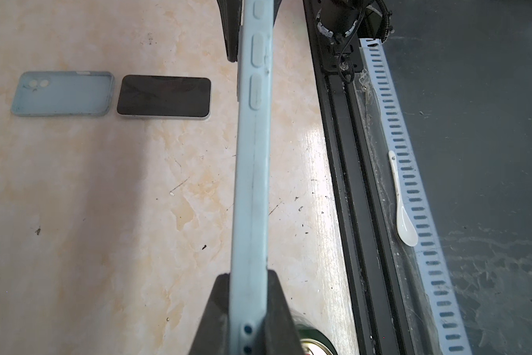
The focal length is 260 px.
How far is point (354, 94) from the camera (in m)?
0.439
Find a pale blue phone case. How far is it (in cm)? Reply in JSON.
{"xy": [253, 158], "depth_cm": 7.7}
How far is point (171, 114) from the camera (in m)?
0.415
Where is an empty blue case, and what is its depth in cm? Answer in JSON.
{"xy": [63, 94], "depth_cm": 43.0}
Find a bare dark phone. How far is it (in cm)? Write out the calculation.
Location: (164, 96)
Opposite edges: (119, 94), (210, 99)
Apparent span = √((210 − 119)² + (99 − 94)²) = 91 px
True span ≈ 14.6 cm
Depth = focal length × true span / apparent span = 260 × 14.6 / 91 = 41.7 cm
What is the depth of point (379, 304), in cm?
33.1
